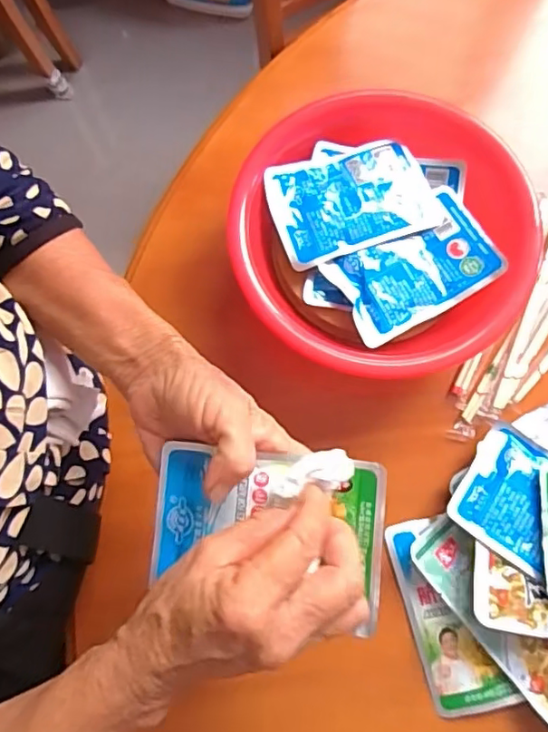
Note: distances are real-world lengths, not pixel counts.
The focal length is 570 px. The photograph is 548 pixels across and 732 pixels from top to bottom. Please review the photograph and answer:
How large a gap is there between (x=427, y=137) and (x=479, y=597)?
34.6 cm

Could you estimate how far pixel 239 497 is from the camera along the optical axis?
334 millimetres

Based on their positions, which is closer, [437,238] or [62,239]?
[62,239]

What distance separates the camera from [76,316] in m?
0.344

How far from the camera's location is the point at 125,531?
18.47 inches

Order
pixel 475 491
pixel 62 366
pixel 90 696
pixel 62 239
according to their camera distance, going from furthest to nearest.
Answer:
pixel 475 491 > pixel 62 366 > pixel 62 239 > pixel 90 696

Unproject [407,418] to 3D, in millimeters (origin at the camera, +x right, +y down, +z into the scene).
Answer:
(108, 34, 478)

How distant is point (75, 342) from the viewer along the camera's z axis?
350 millimetres

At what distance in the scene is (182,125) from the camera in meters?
1.468

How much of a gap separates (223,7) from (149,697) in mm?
1491

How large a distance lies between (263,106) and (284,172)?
13.1 cm

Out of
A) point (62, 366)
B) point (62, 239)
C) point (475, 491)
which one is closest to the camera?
point (62, 239)

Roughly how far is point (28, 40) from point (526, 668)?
137.2cm

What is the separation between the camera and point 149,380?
1.095 ft

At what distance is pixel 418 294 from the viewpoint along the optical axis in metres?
0.442

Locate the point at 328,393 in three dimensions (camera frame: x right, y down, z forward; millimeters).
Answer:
(45, 14, 496)

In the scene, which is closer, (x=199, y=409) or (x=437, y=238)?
(x=199, y=409)

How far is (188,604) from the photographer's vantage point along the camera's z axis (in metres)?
0.279

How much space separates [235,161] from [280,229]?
4.55 inches

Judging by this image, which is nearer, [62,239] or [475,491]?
[62,239]

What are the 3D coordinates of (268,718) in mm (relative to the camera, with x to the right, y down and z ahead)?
(-5, 239, 443)

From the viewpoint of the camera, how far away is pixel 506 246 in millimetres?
432

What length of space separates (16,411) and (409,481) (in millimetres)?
297
